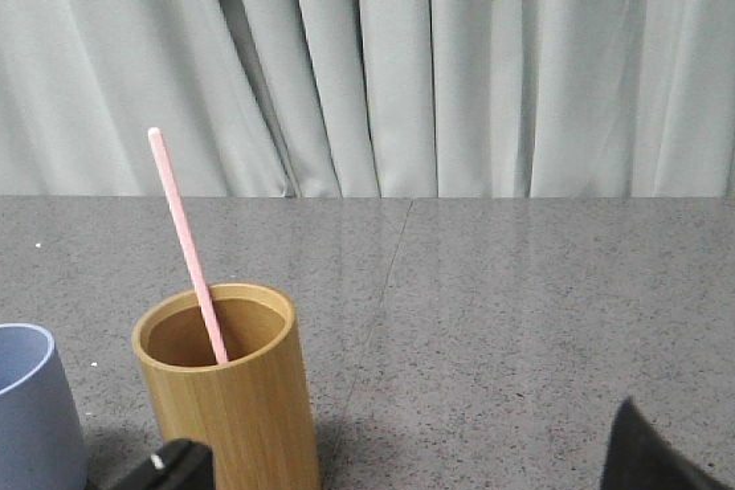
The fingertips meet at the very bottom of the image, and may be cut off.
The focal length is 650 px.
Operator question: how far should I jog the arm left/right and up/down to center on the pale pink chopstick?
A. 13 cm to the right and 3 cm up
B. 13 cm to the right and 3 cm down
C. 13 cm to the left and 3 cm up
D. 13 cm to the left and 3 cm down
C
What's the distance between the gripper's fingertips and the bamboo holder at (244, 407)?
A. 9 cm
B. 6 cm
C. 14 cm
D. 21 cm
D
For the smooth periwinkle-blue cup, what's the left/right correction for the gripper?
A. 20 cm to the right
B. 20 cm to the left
B
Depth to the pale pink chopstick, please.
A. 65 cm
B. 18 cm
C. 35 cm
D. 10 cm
C
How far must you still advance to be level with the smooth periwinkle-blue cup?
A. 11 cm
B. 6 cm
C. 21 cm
C
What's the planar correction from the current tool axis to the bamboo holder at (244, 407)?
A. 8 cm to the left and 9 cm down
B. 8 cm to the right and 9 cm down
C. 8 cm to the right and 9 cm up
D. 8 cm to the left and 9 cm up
A
